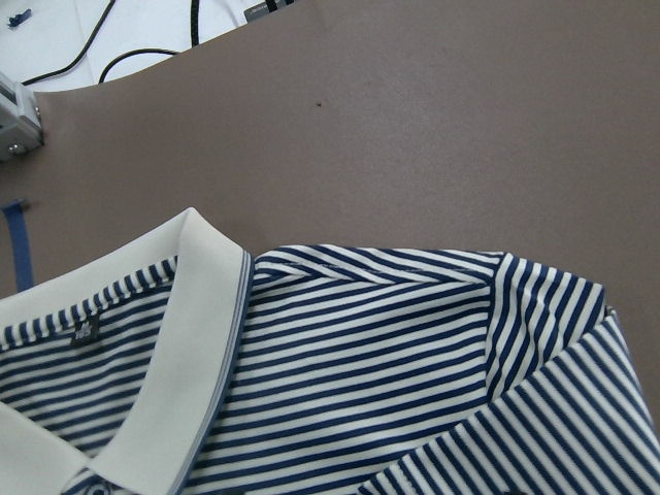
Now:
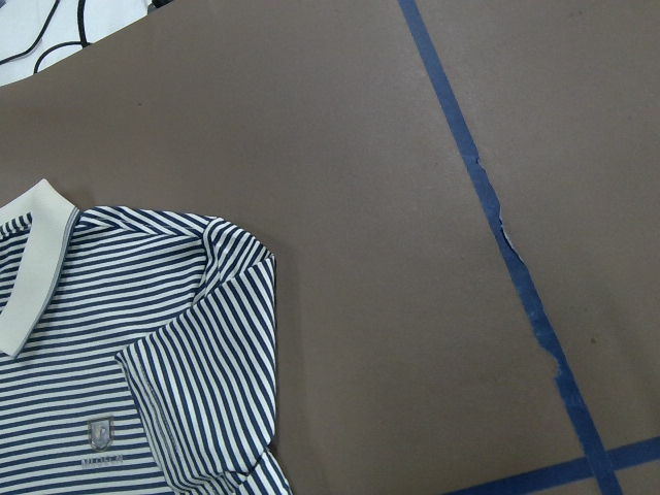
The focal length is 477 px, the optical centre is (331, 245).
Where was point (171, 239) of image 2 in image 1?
[428, 290]
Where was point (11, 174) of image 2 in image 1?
[116, 207]
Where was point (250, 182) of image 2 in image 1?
[527, 201]
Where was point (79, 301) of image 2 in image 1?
[269, 397]
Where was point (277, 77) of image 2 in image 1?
[533, 64]
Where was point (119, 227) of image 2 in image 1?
[322, 275]
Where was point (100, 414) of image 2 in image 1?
out of view
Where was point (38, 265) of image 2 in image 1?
[193, 341]
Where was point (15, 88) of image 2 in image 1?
[107, 89]
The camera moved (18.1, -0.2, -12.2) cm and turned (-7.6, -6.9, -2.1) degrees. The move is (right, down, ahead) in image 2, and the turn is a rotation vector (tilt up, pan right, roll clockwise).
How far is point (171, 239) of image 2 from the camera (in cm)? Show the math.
In image 1: (428, 290)
Lens distortion: small
Without the rotation = (428, 290) rotated by (7.6, 6.9, 2.1) degrees = (489, 232)
Parallax in x = 489 − 171 = 318 px
Pixels from centre = 489 − 331 = 158 px
Depth = (focal length × move right − pixels from centre × move ahead) ÷ parallax = (477 × 18.1 − 158 × (-12.2)) ÷ 318 = (8633.7 − (-1927.6)) ÷ 318 = 10561.3 ÷ 318 = 33.2 cm
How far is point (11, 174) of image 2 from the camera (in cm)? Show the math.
In image 1: (116, 207)
Lens distortion: small
Without the rotation = (116, 207) rotated by (7.6, 6.9, 2.1) degrees = (181, 139)
Parallax in x = 181 − 11 = 170 px
Pixels from centre = 181 − 331 = -150 px
Depth = (focal length × move right − pixels from centre × move ahead) ÷ parallax = (477 × 18.1 − (-150) × (-12.2)) ÷ 170 = (8633.7 − 1830) ÷ 170 = 6803.7 ÷ 170 = 40.0 cm
